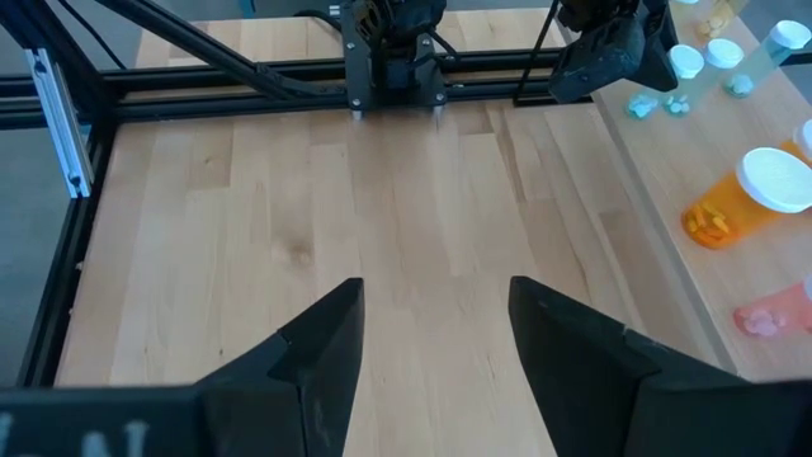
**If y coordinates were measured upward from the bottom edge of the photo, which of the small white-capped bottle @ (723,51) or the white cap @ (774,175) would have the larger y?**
The small white-capped bottle

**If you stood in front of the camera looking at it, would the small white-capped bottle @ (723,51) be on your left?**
Yes

